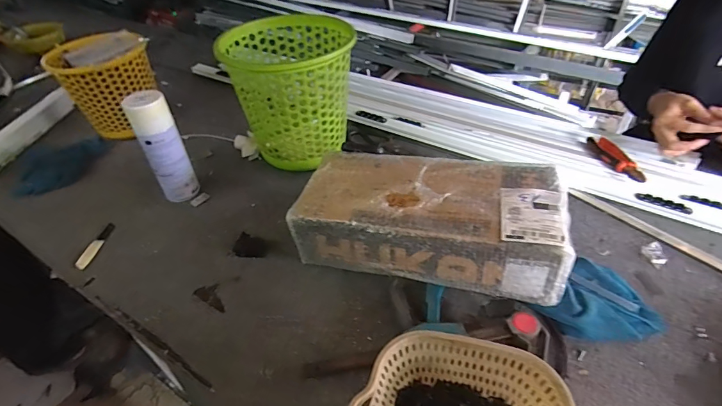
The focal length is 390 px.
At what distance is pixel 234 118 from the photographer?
1.034 m

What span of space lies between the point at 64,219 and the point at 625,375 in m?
0.956

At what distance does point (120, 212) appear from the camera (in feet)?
2.500

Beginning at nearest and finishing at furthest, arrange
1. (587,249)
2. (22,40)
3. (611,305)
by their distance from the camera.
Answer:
(611,305) → (587,249) → (22,40)

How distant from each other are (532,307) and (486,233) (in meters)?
0.142

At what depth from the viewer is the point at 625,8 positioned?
179.6cm

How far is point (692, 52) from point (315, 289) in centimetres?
89.7

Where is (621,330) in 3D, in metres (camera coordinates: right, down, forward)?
(0.348, 0.170, 0.519)

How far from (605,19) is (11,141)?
7.758ft

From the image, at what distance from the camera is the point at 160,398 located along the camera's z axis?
1623mm

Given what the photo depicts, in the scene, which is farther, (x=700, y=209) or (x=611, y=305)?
(x=700, y=209)

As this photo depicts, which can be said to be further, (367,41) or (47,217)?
(367,41)

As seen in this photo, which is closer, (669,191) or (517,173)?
(517,173)

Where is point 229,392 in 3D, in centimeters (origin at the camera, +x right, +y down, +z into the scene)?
(-16.6, 23.9, 49.0)

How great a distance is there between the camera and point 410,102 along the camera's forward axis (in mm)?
981

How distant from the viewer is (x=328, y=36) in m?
0.831

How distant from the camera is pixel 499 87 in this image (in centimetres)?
202.6

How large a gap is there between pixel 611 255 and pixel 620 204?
13.8cm

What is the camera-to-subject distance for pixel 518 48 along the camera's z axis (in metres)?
2.082

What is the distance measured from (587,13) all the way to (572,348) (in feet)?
6.552

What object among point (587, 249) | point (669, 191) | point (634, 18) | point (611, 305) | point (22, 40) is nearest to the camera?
point (611, 305)

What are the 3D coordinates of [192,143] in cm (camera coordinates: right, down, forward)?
(-40.5, -14.3, 93.7)

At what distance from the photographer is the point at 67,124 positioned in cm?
109.7
